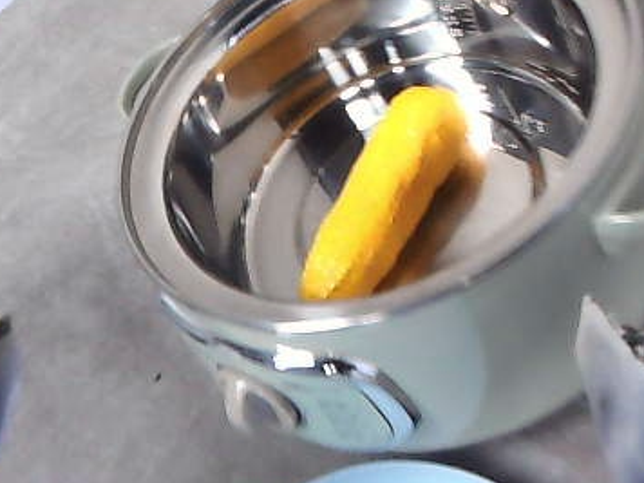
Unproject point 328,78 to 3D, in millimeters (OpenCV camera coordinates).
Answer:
(4, -94, 462)

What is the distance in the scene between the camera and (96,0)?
76.1 centimetres

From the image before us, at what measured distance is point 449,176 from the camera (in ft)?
1.388

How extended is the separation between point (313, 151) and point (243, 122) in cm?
4.9

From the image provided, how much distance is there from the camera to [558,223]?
0.288 meters

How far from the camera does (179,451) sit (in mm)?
450

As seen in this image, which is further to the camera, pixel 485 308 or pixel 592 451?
pixel 592 451

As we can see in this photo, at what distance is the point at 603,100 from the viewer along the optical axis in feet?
0.998

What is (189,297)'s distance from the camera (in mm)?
330

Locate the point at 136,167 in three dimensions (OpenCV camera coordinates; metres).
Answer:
(-0.090, -0.036, 0.391)

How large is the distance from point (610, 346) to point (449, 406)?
219mm

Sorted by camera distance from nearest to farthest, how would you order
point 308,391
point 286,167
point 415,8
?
point 308,391, point 415,8, point 286,167

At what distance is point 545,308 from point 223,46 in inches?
8.70

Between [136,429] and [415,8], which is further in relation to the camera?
[136,429]

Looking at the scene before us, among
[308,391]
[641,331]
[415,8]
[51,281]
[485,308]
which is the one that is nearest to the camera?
[485,308]

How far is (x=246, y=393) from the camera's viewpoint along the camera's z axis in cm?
33.8

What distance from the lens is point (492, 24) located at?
0.415m

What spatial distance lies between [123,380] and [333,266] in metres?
0.187

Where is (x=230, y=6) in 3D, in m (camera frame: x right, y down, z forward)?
(-0.048, -0.125, 0.424)

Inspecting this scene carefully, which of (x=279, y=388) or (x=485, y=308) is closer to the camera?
(x=485, y=308)

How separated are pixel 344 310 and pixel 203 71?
0.185 metres

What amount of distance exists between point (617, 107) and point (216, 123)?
21.2 cm

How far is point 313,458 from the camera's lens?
41.8 cm
